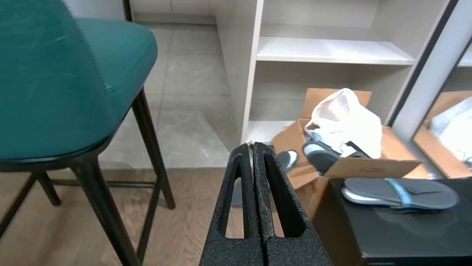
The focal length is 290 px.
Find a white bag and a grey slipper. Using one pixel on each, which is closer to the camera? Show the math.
White bag: pixel (343, 123), depth ≈ 94.6 cm
Grey slipper: pixel (404, 193), depth ≈ 72.2 cm
Compare the depths: 72.2 < 94.6
Closer: grey slipper
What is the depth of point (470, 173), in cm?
88.8
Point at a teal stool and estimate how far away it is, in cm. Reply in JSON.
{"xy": [48, 69], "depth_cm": 29.1}
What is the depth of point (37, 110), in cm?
31.3
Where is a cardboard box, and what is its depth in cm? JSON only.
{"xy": [398, 162], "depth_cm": 73.6}
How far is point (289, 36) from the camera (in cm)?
102.3
